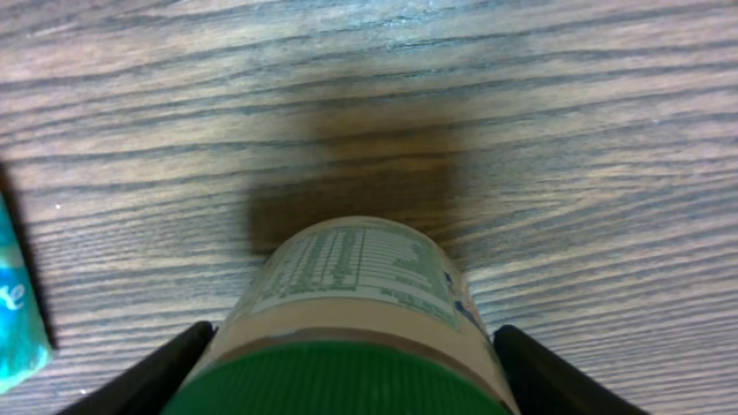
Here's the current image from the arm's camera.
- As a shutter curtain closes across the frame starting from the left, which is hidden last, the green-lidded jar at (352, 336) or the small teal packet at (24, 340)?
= the green-lidded jar
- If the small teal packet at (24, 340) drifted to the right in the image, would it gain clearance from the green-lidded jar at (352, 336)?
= no
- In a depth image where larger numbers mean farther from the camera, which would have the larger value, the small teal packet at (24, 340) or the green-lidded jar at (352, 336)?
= the small teal packet
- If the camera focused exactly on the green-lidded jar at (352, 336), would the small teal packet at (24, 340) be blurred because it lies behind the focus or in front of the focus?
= behind the focus
